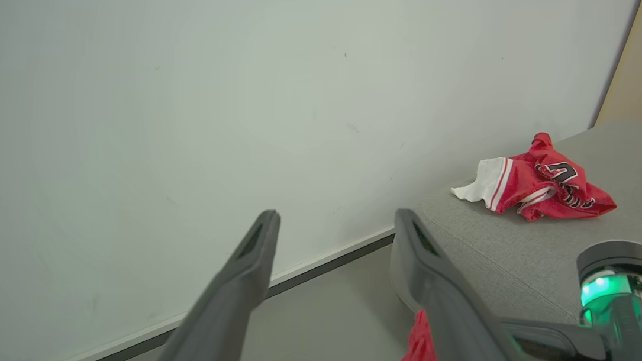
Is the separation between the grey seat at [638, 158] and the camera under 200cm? yes
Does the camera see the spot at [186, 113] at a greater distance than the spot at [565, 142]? no
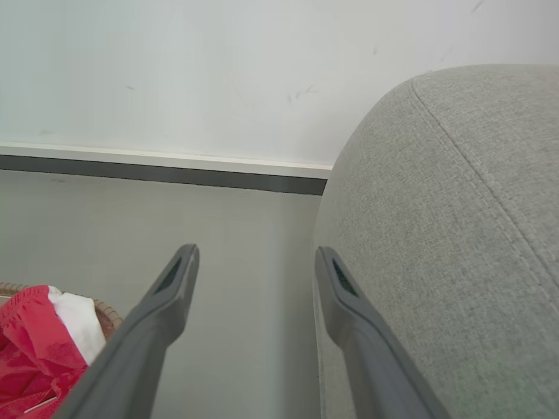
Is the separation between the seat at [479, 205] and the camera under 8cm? no
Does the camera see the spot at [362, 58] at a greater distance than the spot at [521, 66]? yes
